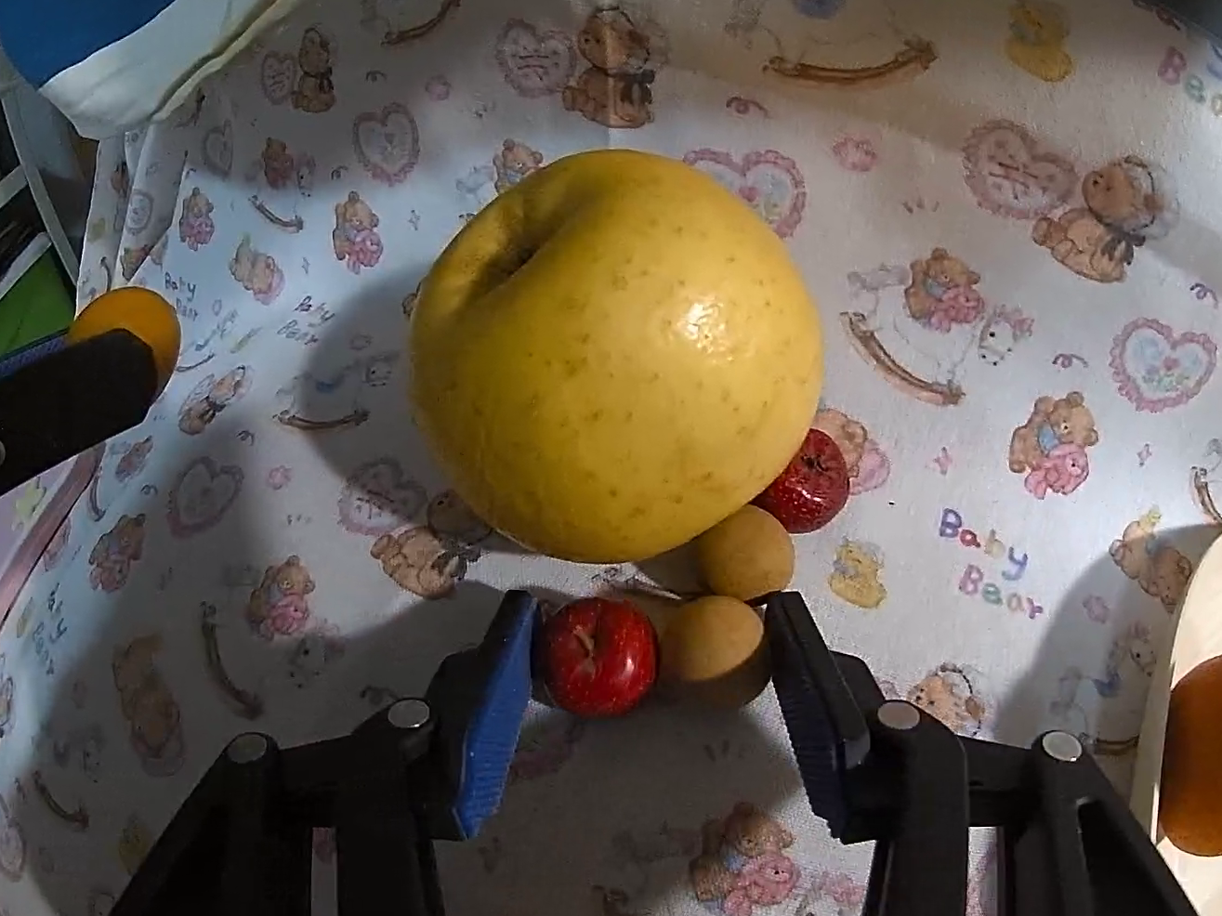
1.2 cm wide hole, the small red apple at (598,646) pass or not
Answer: No
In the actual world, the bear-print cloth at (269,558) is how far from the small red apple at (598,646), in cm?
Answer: About 10.4 cm
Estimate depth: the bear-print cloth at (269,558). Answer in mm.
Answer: About 135 mm
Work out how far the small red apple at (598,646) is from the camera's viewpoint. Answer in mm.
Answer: About 105 mm
